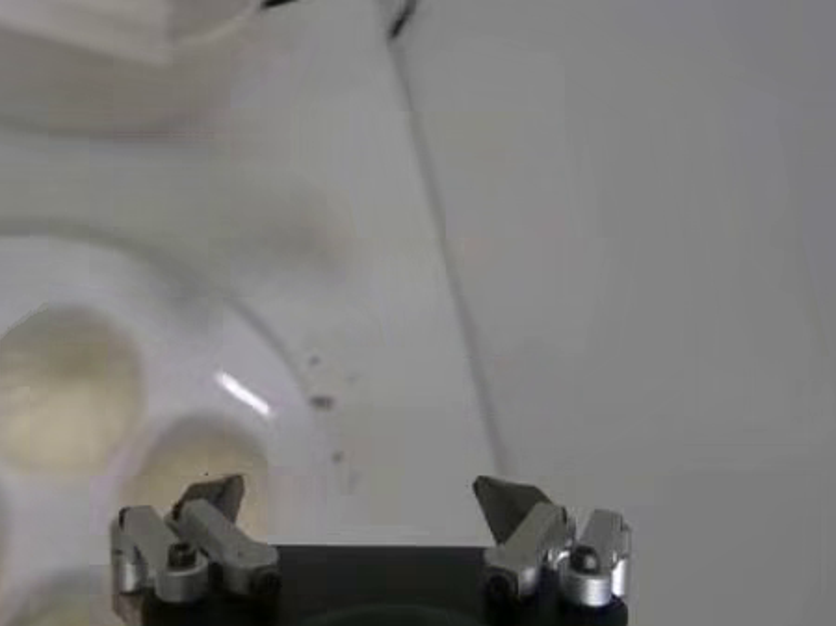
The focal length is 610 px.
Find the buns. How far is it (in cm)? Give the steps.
Location: (56, 385)
Endpoints: (59, 307), (59, 474)
Apparent size = 474 - 307 = 167 px
Real size ~ 8.9 cm
Distance from the camera = focal length * real size / apparent size = 610 * 8.9 / 167 = 32.5 cm
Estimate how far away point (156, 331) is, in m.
0.353
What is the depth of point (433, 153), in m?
0.490
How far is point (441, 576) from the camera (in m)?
0.153
